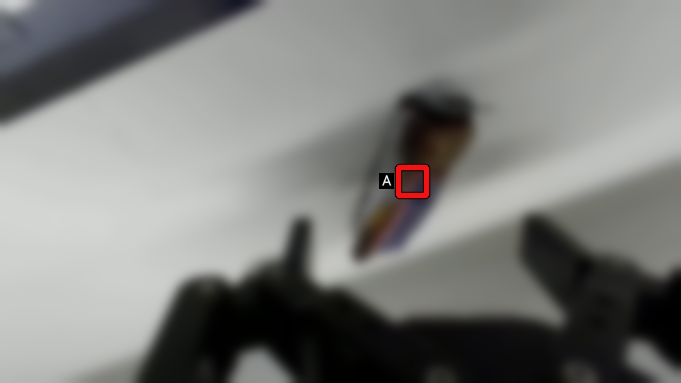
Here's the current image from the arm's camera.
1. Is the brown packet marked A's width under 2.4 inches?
yep
